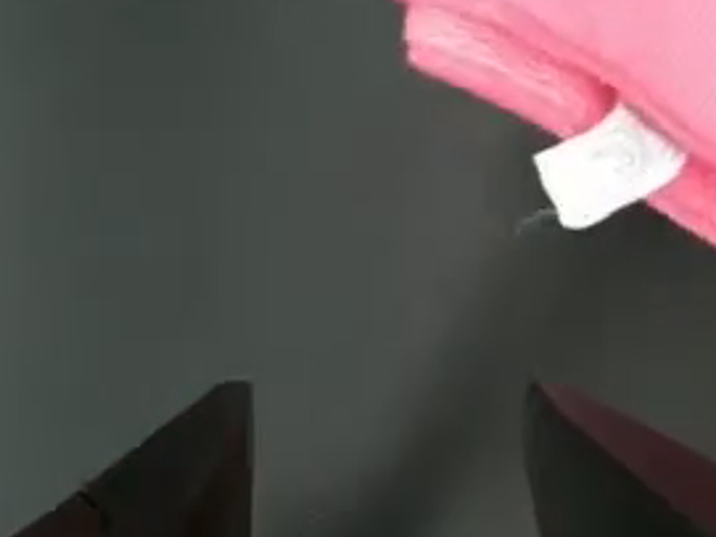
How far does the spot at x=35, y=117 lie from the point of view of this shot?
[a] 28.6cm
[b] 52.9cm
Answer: [a]
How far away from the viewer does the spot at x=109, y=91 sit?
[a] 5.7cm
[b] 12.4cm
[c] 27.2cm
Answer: [c]
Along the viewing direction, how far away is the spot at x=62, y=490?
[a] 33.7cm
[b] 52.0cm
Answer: [a]
